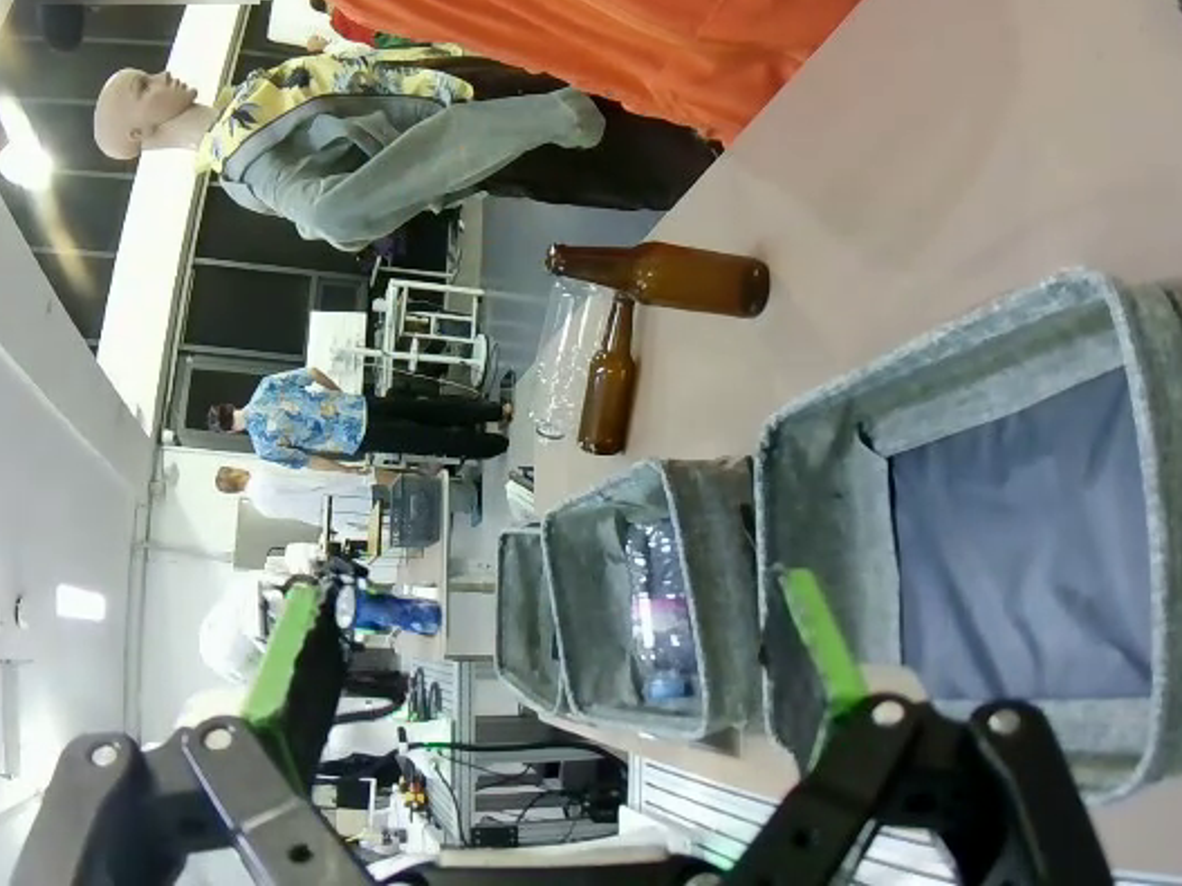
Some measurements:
Q1. Tell me the distance between the brown bottle at column 662, row 274 and the square grey fabric basket at column 703, row 494.
A1. About 18.2 cm apart.

Q2. Would you say the brown bottle at column 662, row 274 is wider than 2.6 cm?
A2. Yep

